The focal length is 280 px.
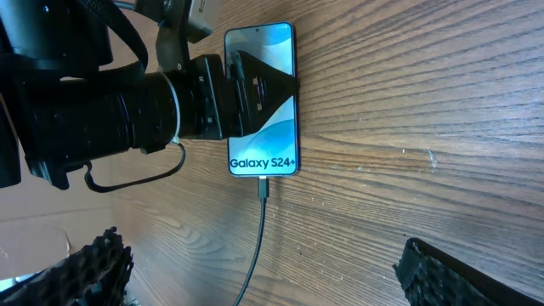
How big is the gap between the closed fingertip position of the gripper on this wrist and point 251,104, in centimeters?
14.8

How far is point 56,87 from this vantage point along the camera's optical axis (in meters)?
0.16

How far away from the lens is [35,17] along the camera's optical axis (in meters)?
0.14

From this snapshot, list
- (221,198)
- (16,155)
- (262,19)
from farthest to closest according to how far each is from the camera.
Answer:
(221,198) > (262,19) > (16,155)

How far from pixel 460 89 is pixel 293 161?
151mm

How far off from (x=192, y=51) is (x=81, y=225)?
2.139 feet

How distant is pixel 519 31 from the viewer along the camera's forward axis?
0.528 feet

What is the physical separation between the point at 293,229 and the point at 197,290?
0.27m

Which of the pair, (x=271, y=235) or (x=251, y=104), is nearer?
(x=251, y=104)

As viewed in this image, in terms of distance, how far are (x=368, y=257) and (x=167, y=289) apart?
1.530ft

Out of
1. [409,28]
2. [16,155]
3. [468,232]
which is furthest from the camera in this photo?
[409,28]

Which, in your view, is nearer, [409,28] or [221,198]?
[409,28]

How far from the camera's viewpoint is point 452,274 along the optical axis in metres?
0.07

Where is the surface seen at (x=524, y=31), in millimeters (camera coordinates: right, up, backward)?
(148, 70, -160)

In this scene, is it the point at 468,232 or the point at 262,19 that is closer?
the point at 468,232

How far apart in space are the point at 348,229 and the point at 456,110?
13.0 cm

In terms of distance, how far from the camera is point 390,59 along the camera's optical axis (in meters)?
0.22

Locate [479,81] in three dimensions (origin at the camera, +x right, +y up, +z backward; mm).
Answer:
(135, 45, -175)

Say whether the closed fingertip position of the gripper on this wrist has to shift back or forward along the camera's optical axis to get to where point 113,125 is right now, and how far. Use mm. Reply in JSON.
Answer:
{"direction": "forward", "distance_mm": 88}

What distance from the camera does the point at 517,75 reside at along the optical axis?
16.2 centimetres

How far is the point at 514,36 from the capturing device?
0.534 feet

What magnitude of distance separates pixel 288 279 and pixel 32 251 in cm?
77.5

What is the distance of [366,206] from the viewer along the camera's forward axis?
0.771ft

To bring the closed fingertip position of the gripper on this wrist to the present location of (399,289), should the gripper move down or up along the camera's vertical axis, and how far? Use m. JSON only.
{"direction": "down", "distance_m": 0.075}

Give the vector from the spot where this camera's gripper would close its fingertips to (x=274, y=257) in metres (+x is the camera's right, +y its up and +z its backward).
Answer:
(0.006, -0.088, -0.226)

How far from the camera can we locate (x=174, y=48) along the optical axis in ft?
0.72

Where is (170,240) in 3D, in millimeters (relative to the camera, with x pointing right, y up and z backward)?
(-192, -171, -531)
